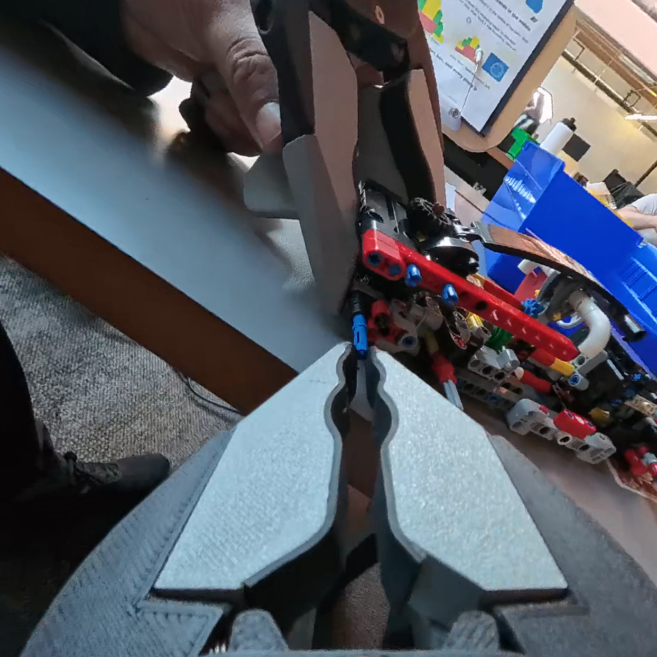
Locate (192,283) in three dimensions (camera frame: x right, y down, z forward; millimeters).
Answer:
(-46, -14, 158)

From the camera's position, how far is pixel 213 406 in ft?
3.33

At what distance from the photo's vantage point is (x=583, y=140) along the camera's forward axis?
196.36 inches

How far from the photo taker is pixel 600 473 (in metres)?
0.21

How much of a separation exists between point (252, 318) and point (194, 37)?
125 millimetres

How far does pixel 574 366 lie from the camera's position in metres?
0.23

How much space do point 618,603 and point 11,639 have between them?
25.7 centimetres

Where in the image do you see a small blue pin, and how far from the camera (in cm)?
[358,330], 15.9 cm

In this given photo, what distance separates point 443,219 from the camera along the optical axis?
0.577 feet

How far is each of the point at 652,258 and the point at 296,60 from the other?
55.2 cm

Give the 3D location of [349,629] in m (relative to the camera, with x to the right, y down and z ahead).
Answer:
(0.045, 0.591, 0.748)

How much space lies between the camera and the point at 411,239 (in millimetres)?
169

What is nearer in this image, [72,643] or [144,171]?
[72,643]

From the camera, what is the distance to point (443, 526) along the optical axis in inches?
2.67

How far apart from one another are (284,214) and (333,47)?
6.0 centimetres

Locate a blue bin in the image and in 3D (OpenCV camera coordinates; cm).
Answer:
(624, 271), at (39.6, -7.2, 55.0)

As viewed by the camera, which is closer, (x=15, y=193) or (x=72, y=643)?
(x=72, y=643)

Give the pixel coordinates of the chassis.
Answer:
(487,325)

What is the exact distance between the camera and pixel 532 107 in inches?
80.03
